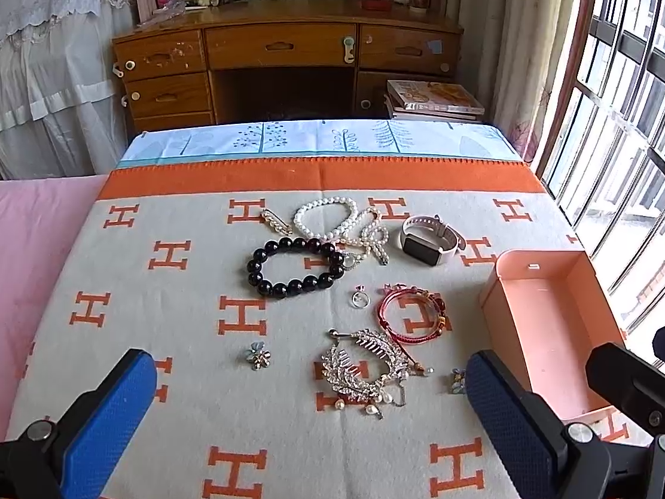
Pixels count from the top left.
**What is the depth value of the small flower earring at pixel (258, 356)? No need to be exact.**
31 cm

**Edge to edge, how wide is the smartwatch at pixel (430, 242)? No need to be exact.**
6 cm

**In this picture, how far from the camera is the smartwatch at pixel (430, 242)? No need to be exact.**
40 cm

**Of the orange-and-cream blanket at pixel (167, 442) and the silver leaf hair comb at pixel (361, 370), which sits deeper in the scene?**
the silver leaf hair comb

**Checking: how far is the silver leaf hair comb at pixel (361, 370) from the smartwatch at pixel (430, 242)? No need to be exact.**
18 cm

